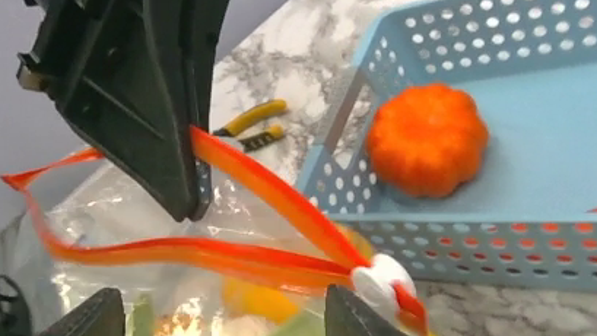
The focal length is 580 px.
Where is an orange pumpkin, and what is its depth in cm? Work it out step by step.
Location: (428, 133)
Edges: (374, 121), (483, 160)
Apparent span = sqrt((483 - 374)^2 + (160 - 121)^2) = 116 px
Actual span: about 7.9 cm
Depth = focal length * actual span / apparent span = 580 * 7.9 / 116 = 39.5 cm
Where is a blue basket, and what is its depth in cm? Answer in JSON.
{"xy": [581, 59], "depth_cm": 41.5}
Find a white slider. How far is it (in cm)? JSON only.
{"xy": [374, 282], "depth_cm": 18.0}
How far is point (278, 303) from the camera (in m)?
0.22
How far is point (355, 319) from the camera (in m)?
0.12
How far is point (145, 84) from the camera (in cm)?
25.2
